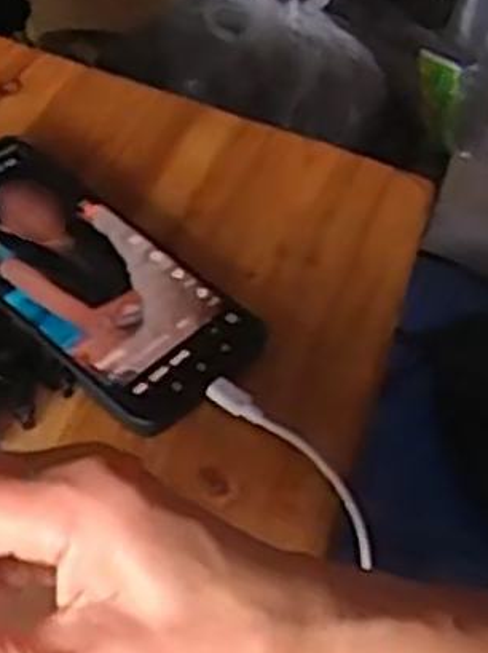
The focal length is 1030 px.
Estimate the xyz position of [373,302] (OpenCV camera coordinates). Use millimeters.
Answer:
(59, -11, 477)

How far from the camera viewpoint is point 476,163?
92.6cm

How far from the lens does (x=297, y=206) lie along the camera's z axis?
50.9cm

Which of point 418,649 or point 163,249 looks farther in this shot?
point 163,249

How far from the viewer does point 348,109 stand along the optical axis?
2.827 ft

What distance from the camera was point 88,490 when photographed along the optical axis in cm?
25.3

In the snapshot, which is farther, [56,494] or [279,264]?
[279,264]

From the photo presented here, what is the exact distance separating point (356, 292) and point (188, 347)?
9.7 centimetres

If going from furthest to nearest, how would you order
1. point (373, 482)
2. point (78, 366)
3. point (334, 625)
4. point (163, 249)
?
point (373, 482) → point (163, 249) → point (78, 366) → point (334, 625)

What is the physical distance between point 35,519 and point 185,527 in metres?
0.04

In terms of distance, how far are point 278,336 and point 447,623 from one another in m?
0.16

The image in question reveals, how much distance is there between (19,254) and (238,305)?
97mm

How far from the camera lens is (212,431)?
0.41 m

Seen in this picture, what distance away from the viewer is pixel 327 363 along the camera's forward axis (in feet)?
1.43

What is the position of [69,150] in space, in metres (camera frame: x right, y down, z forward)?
(-0.085, -0.086, 0.498)

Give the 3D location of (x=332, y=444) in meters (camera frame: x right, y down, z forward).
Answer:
(0.035, 0.046, 0.411)

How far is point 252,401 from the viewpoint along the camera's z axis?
0.41 m

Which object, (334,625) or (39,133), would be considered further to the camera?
(39,133)

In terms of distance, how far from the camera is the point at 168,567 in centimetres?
25.6

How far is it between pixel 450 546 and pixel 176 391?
37.4cm

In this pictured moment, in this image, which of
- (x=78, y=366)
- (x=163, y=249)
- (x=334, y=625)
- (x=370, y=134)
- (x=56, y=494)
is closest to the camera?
(x=56, y=494)

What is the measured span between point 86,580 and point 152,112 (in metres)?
0.33

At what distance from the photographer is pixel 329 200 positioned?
51.6 cm
